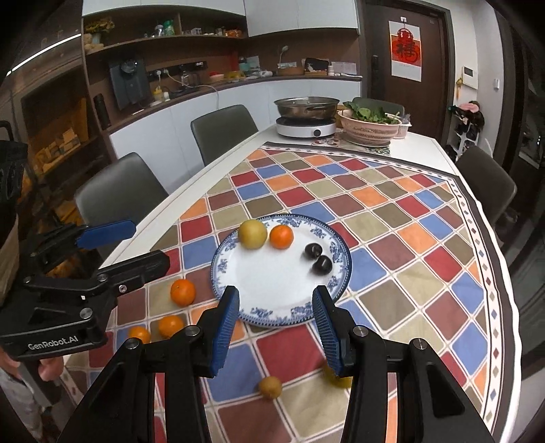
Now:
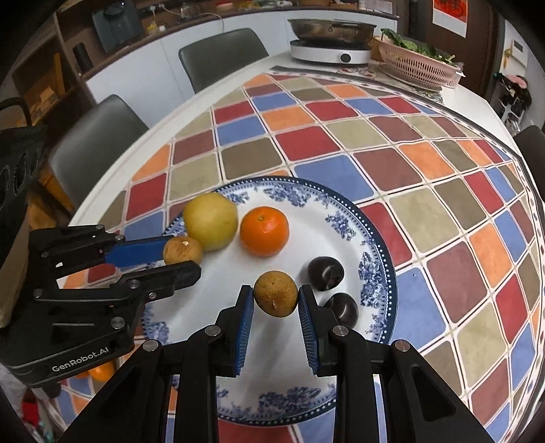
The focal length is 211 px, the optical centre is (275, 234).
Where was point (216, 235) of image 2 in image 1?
[258, 239]
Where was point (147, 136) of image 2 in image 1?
[181, 191]
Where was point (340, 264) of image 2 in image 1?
[320, 246]
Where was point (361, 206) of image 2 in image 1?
[329, 224]
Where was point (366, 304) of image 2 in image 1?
[336, 262]
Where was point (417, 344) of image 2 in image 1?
[371, 281]
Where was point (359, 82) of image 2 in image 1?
[327, 151]
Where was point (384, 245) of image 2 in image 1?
[341, 237]
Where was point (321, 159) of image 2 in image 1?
[305, 205]
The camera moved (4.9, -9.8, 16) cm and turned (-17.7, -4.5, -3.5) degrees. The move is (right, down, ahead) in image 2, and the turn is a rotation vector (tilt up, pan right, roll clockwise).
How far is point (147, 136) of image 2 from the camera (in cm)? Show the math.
Match in image 1: (181, 191)
Lens distortion: too large to triangulate
Depth by eye ≈ 34.3 cm
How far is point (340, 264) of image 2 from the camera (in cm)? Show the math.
Match in image 1: (320, 246)
Lens distortion: small
With the camera's turn undone = (320, 246) rotated by (17.7, 4.5, 3.5) degrees = (341, 183)
Parallax in y = 183 − 264 = -81 px
Pixels from centre = 183 − 234 = -51 px
Depth = (focal length × move down − pixels from centre × move ahead) / parallax = (211 × (-9.8) − (-51) × 16) / (-81) = (-2067.8 − (-816)) / (-81) = -1251.8 / (-81) = 15.5 cm
